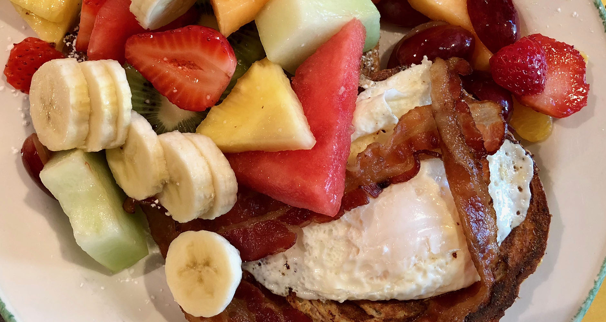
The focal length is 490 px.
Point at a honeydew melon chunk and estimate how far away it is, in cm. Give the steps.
Position in the image: (95, 207)
Edge pixels: (58, 152), (132, 264)
Apparent size = √((132 − 58)² + (264 − 152)²) = 134 px
True size ≈ 4.6 cm
Distance = focal length × true size ÷ apparent size = 490 × 4.6 ÷ 134 = 16.8 cm
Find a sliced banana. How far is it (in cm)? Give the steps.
Position in the image: (60, 104)
Edge pixels: (57, 59), (62, 149)
Apparent size = √((62 − 57)² + (149 − 59)²) = 90 px
True size ≈ 2.9 cm
Distance = focal length × true size ÷ apparent size = 490 × 2.9 ÷ 90 = 15.8 cm
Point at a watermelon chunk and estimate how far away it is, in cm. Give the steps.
Position in the image: (325, 125)
Edge pixels: (287, 203), (359, 21)
Apparent size = √((359 − 287)² + (203 − 21)²) = 196 px
True size ≈ 6.4 cm
Distance = focal length × true size ÷ apparent size = 490 × 6.4 ÷ 196 = 16.0 cm
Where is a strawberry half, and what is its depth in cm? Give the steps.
Position in the image: (184, 64)
Edge pixels: (126, 47), (230, 77)
Apparent size = √((230 − 126)² + (77 − 47)²) = 108 px
True size ≈ 3.7 cm
Distance = focal length × true size ÷ apparent size = 490 × 3.7 ÷ 108 = 16.8 cm
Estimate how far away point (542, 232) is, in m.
0.184
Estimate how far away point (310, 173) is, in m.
0.154
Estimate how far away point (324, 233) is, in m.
0.167
